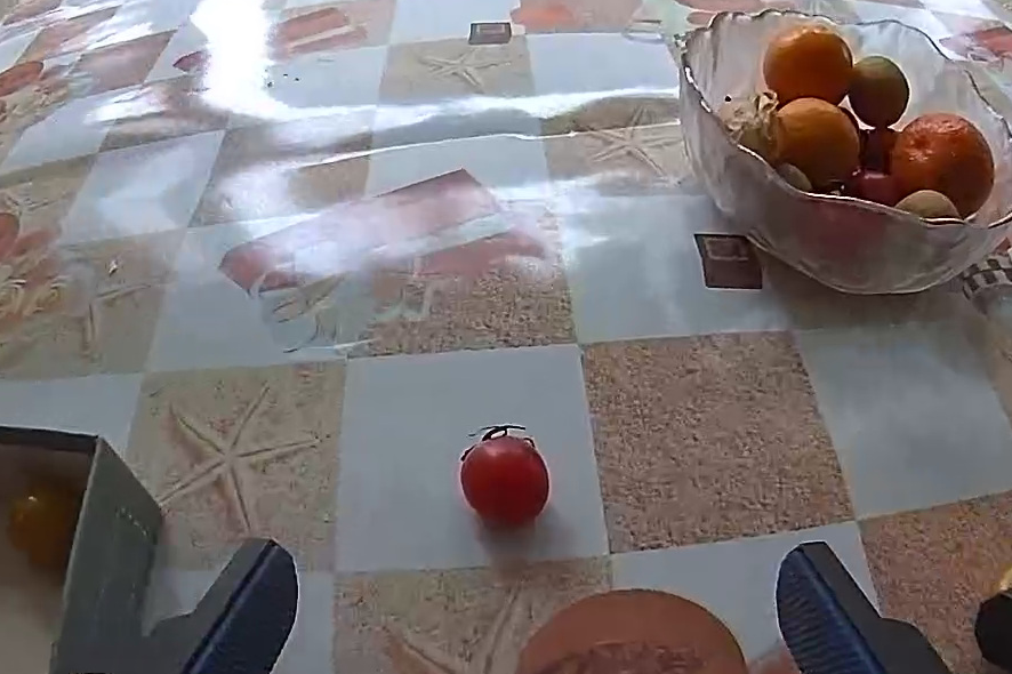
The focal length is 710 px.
Edge to edge, the red tomato at 506,476 spans 2.0 cm.
In this image, the depth of the small yellow fruit at 43,529 is roughly 14.1 cm.
Seen from the camera, the grey tray at 114,524 lies at a depth of 13.8 cm.
The camera is separated from the red tomato at 506,476 by 15.6 cm.
